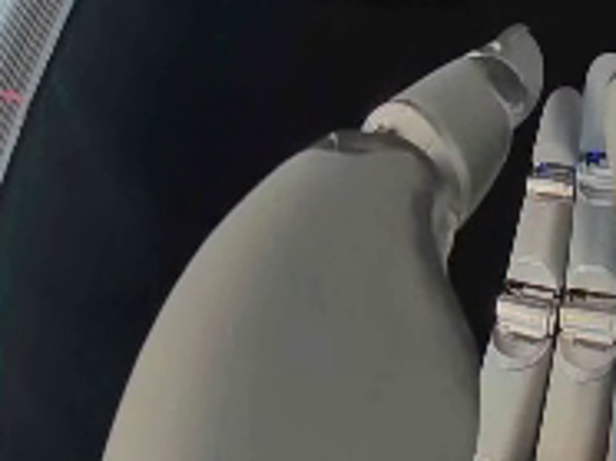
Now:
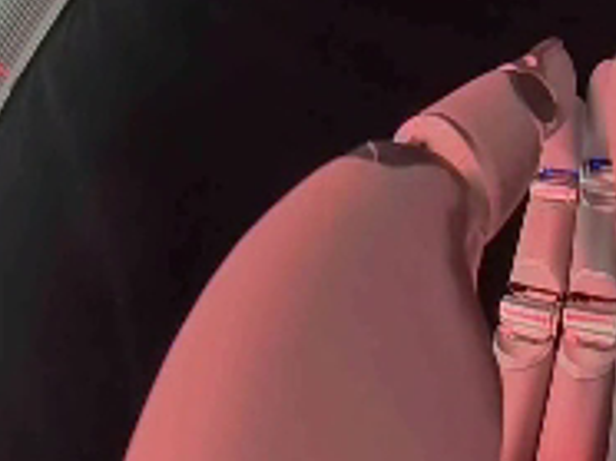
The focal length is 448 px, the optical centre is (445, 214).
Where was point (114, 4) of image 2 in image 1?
[113, 4]
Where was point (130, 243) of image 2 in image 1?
[162, 220]
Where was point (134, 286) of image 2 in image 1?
[170, 260]
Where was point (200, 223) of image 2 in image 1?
[228, 181]
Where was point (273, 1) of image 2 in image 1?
out of view
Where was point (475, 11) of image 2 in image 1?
out of view
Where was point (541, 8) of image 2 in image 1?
out of view
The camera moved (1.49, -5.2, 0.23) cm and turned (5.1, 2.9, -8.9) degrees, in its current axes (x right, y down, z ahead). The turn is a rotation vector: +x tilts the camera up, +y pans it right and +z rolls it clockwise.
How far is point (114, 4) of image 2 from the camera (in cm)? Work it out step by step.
Match in image 1: (113, 4)
Lens distortion: too large to triangulate
Depth by eye: about 88.3 cm
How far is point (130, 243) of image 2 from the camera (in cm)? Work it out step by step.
Match in image 1: (162, 220)
Lens distortion: too large to triangulate
Depth by eye: about 65.9 cm
